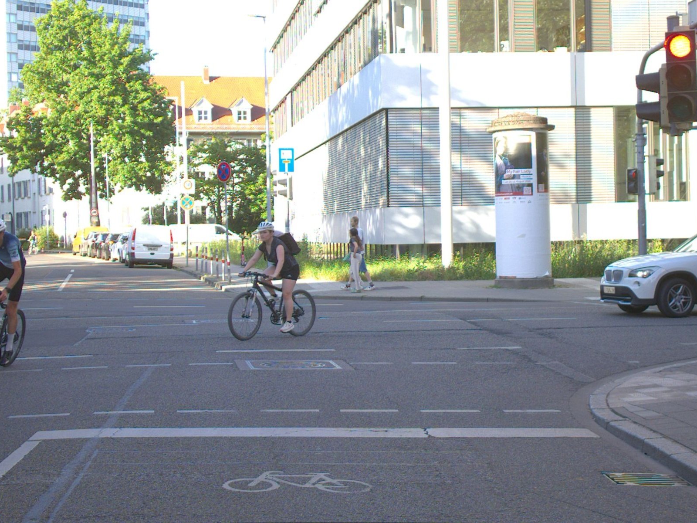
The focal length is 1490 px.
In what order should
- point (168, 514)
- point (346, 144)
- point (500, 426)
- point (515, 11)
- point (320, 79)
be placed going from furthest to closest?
point (320, 79) → point (346, 144) → point (515, 11) → point (500, 426) → point (168, 514)

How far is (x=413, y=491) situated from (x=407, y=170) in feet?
125

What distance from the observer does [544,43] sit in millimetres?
47623

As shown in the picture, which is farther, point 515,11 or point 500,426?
point 515,11

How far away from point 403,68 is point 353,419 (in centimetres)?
3538

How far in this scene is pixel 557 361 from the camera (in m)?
17.4

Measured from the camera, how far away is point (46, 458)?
10183mm

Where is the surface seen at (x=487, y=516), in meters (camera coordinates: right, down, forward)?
(0.77, 1.40, 8.29)

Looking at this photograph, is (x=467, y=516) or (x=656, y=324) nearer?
(x=467, y=516)

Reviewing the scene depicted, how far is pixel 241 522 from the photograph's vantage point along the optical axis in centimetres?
793

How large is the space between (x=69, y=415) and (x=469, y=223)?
116 ft

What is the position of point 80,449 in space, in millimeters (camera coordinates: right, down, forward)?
(-1907, 1332, 10626)

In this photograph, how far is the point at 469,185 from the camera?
47.3m

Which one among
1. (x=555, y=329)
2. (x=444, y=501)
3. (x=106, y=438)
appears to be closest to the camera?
(x=444, y=501)

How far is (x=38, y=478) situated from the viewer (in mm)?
9434

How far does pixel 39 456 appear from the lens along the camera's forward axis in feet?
34.1

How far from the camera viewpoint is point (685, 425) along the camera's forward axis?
1159cm

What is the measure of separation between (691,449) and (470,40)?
37.7 m

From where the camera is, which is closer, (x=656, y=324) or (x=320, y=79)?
(x=656, y=324)

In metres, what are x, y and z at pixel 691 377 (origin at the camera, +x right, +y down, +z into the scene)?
(3.54, 1.18, 15.40)

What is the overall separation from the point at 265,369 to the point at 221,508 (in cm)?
776

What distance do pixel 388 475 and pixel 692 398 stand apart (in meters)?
4.69

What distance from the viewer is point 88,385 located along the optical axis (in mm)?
14838
